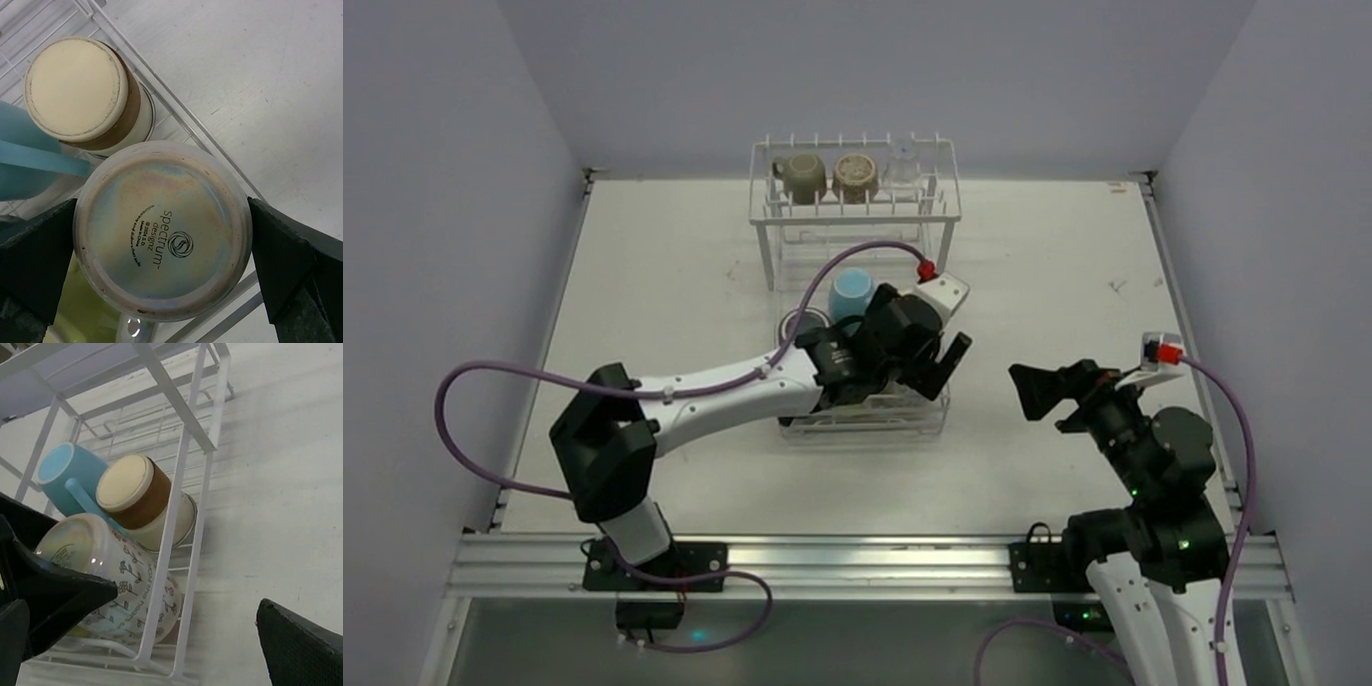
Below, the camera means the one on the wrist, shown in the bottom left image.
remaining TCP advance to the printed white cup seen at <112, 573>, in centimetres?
9.4 cm
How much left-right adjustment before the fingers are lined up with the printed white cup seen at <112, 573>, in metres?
Left by 0.023 m
